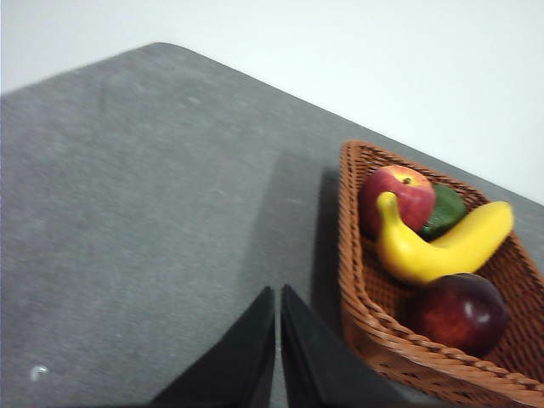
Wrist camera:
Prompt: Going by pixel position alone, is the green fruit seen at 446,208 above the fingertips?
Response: yes

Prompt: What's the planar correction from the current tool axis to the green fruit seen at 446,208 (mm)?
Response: right by 168 mm, then down by 69 mm

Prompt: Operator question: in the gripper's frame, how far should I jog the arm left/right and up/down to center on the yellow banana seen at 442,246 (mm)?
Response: right by 142 mm, then down by 82 mm

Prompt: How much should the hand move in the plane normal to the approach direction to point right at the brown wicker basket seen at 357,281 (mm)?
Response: right by 48 mm, then down by 57 mm

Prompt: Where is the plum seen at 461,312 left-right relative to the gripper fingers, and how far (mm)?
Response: right by 119 mm

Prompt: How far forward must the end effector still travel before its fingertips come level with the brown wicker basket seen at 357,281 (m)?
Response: 0.101 m

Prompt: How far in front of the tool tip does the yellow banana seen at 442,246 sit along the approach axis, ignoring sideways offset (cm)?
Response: 19.8 cm

